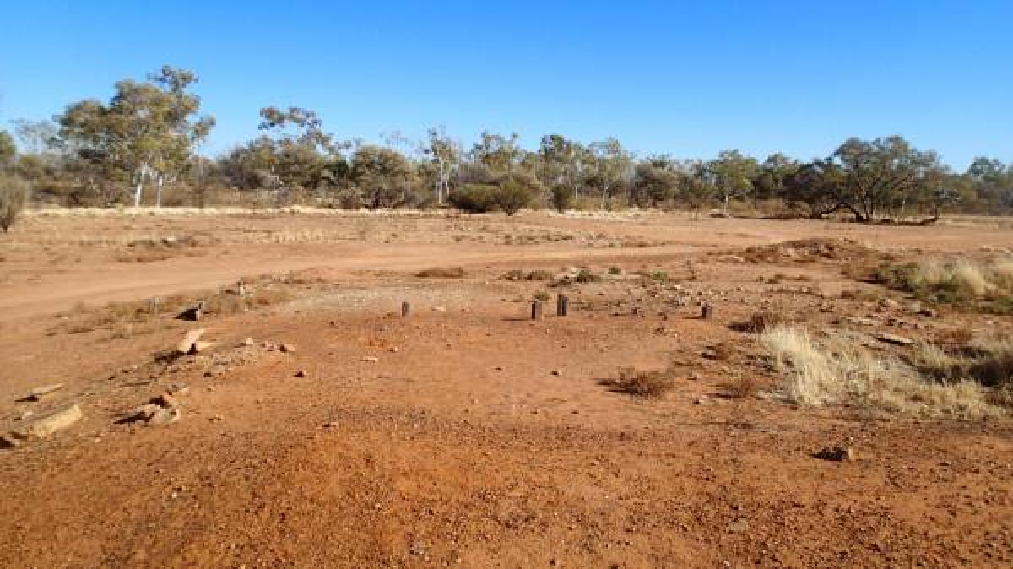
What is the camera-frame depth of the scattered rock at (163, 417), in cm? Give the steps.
Opposite edges: (148, 417), (181, 416)
Actual size across the line of sight ~ 30.7 cm
Size in the image = sqrt((181 - 148)**2 + (417 - 416)**2) = 33 px
Focal length ~ 700 px
Distance = focal length * actual size / size in the image = 700 * 30.7 / 33 = 651.2 cm
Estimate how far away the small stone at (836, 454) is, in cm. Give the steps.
Opposite edges: (813, 454), (854, 454)
Actual size across the line of sight ~ 33.8 cm
Size in the image = 854 - 813 = 41 px
Distance = focal length * actual size / size in the image = 700 * 33.8 / 41 = 577.1 cm
